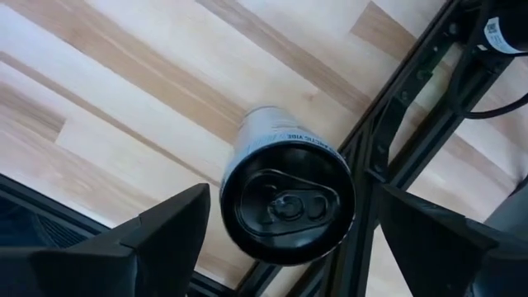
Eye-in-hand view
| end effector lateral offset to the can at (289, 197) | 0.3 cm to the left |
